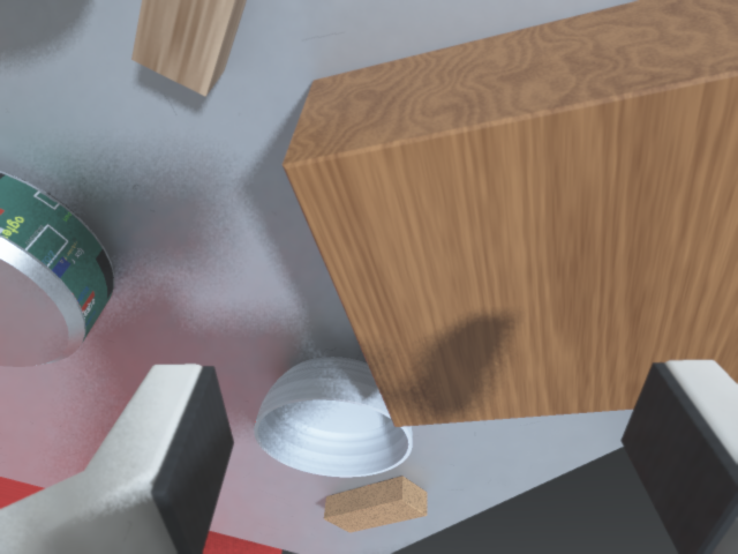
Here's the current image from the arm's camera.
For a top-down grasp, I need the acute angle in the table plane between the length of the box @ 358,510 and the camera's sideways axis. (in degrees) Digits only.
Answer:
38
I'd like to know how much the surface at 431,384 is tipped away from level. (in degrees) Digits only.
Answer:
0
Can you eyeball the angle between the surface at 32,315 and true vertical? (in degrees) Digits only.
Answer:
90
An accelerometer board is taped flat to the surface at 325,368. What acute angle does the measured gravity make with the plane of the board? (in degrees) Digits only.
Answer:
20
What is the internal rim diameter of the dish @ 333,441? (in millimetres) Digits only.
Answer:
76
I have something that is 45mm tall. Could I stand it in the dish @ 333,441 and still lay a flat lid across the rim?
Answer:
No.
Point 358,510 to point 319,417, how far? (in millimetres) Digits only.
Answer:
106
